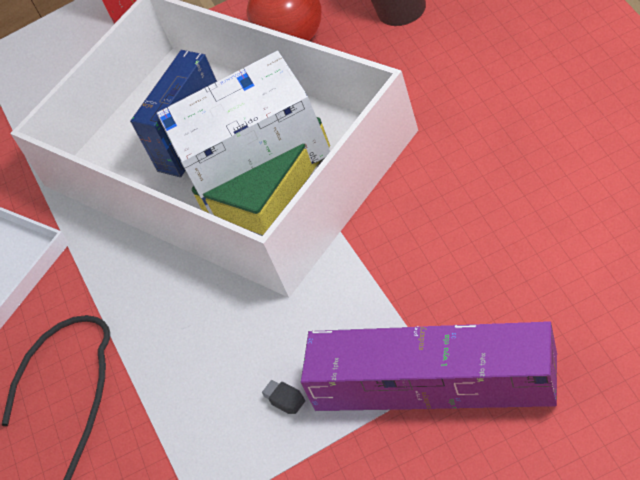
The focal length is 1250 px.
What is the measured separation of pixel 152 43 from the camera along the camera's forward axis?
1.238 metres

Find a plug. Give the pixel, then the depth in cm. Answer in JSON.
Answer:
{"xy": [284, 397], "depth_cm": 96.4}

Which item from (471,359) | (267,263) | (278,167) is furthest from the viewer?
(278,167)

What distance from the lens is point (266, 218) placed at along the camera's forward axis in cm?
106.6

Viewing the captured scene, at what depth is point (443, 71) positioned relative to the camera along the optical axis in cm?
115.3

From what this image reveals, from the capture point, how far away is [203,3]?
2.516 metres

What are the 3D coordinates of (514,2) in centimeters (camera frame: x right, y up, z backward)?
(18.4, 22.4, -118.5)

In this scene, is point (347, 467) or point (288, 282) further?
point (288, 282)

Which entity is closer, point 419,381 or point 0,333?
point 419,381

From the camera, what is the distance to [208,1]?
2.516 m

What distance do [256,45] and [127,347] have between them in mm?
309

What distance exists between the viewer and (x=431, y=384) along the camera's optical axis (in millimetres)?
909

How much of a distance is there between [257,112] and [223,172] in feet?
0.196

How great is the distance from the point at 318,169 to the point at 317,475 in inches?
9.68

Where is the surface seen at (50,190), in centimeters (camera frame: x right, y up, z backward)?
(-25.5, 4.7, -118.7)

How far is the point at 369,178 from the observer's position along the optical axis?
107.5 cm

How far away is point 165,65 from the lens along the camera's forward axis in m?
1.251

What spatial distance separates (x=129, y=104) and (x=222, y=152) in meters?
0.211
